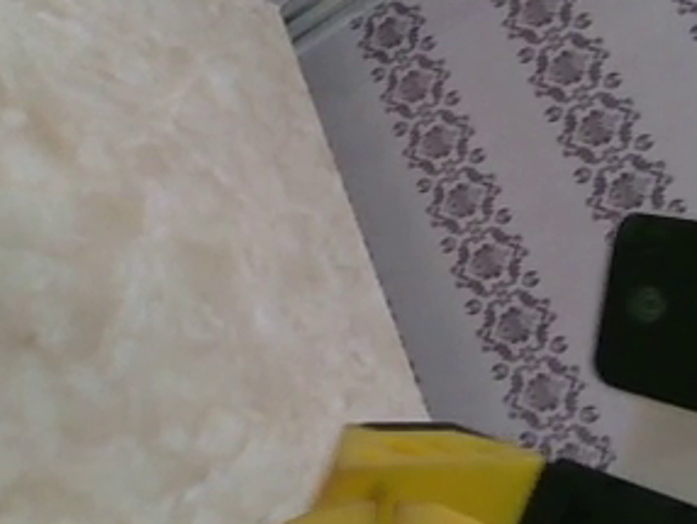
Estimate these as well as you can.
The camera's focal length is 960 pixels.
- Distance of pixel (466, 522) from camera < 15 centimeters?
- yes
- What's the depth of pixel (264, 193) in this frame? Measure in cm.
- Pixel (264, 193) sits about 70.3 centimeters away.
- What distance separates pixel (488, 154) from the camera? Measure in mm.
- 833 millimeters from the camera.
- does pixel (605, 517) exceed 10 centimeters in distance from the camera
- yes
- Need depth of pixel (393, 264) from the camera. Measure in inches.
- Roughly 34.1 inches from the viewpoint.
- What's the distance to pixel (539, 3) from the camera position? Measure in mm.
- It's roughly 821 millimeters from the lens.
